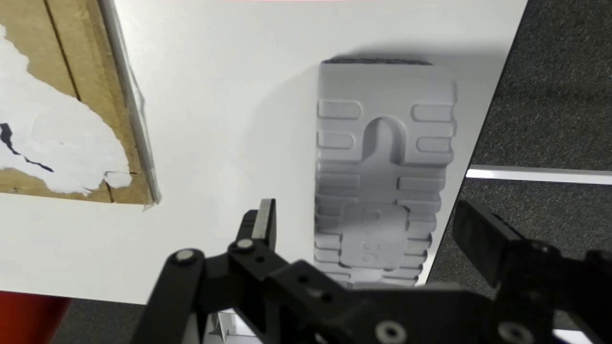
The grey whiteboard eraser — real length?
Answer: 11 centimetres.
Camera-to-grey whiteboard eraser range?
Answer: The camera is 14 centimetres from the grey whiteboard eraser.
Judging from the image, how far is the worktop at (x=205, y=133) from the grey whiteboard eraser at (x=382, y=184)?
Answer: I'd say 11 centimetres.
